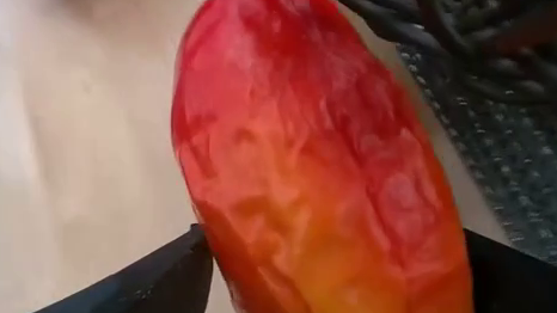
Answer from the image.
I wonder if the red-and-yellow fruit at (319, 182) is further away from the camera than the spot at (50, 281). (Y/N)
N
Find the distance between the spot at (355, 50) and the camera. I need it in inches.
3.2in
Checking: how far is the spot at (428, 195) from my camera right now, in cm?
7.4cm
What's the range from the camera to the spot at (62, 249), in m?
0.160m
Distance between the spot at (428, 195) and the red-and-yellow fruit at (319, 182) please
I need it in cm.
2.2cm
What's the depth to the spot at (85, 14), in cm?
18.5cm
